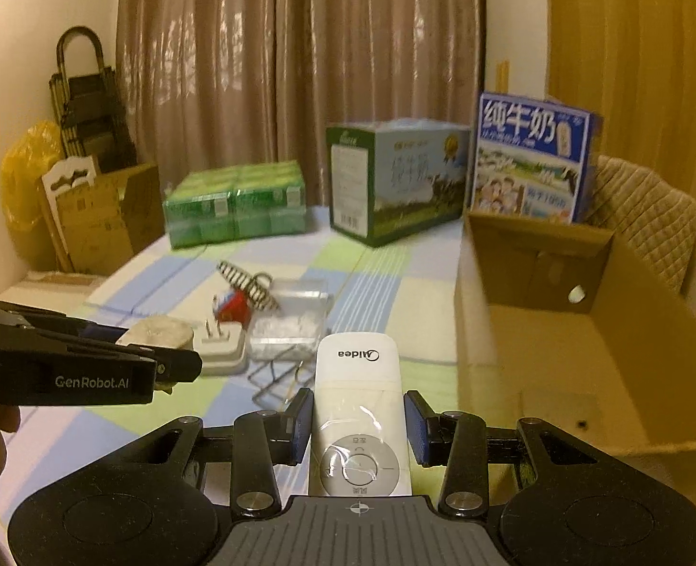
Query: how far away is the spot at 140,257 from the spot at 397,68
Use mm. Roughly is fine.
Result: Roughly 1215mm
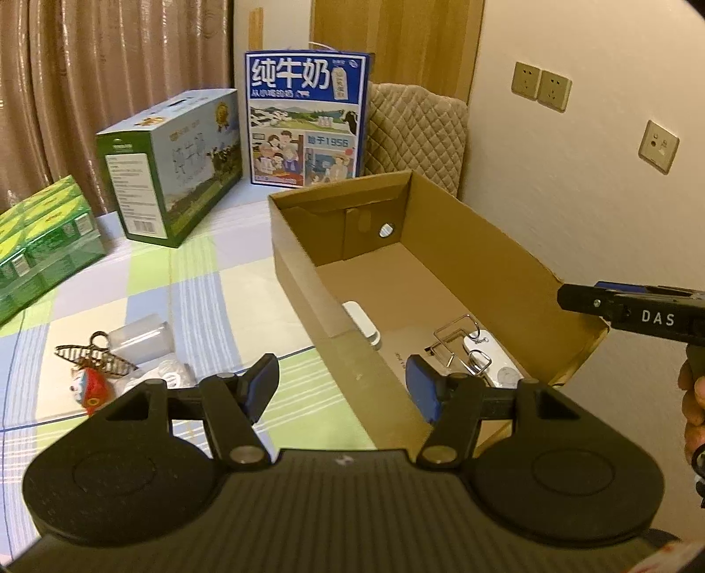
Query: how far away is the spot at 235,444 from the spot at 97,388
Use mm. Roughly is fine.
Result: Roughly 309mm
